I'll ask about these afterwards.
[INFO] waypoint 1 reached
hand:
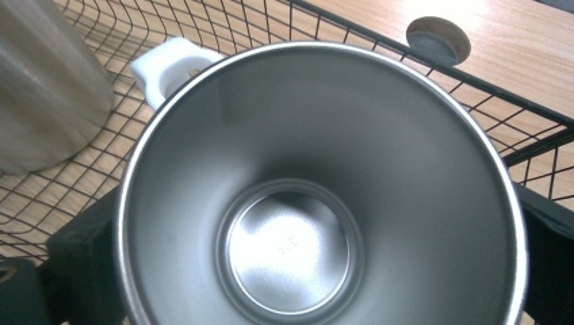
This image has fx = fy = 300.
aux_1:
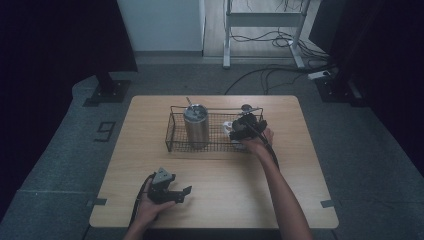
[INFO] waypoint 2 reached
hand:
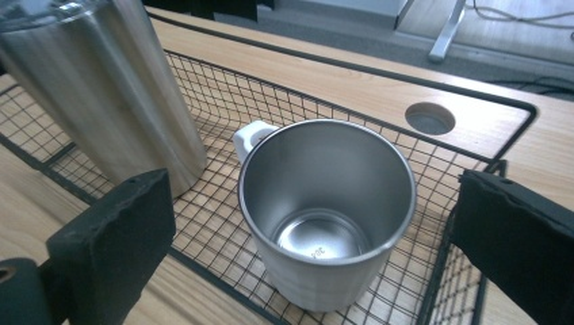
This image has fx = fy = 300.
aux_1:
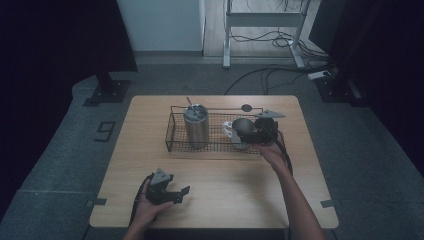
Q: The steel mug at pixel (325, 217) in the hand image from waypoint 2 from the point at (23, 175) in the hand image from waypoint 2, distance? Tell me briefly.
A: Roughly 12.1 inches in a straight line.
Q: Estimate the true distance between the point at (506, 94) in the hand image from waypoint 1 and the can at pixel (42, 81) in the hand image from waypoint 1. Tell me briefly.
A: 7.8 inches
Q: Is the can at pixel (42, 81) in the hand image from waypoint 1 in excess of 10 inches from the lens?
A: No
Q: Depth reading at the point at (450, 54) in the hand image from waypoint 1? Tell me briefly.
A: Its depth is about 9.1 inches.
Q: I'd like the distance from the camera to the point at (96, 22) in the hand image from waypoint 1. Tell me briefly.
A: Somewhere near 8.2 inches.
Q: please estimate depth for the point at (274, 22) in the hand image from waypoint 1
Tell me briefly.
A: It's about 8.7 inches away.
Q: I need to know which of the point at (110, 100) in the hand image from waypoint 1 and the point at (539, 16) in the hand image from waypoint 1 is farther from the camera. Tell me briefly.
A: The point at (539, 16) in the hand image from waypoint 1 lies farther out.
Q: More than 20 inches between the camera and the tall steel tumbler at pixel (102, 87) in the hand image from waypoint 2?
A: No
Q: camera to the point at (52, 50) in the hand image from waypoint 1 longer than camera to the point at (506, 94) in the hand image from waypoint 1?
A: Yes
